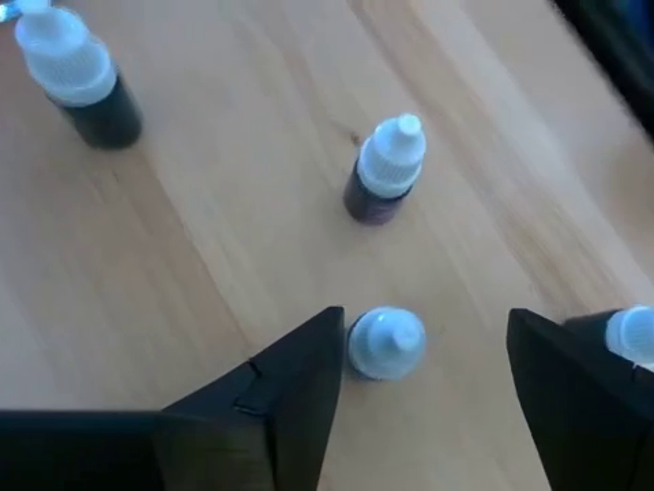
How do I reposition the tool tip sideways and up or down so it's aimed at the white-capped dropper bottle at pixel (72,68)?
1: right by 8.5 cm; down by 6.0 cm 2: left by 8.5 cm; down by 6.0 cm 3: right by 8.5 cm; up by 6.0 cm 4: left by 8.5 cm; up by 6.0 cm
4
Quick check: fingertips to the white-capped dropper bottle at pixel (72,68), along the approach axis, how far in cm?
1.7 cm
